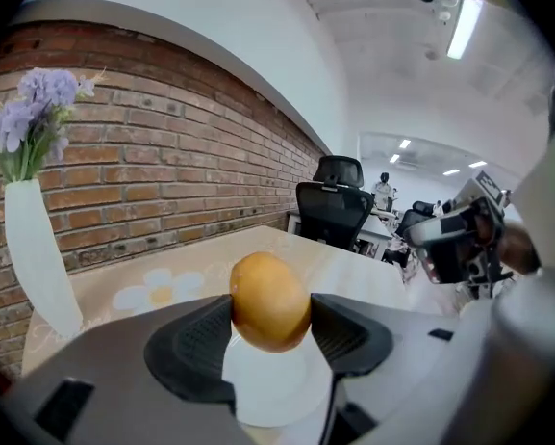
The fruit located at (269, 301) and the spot at pixel (182, 143): distance? Give it in inches. Digits only. -> 23.3
how about the fruit located at (269, 301), is it farther than 2 in from the camera
Yes or no? -> Yes.
Estimate how far from the lens the spot at pixel (377, 140) is. Give it in inches. Digits only. -> 148.0
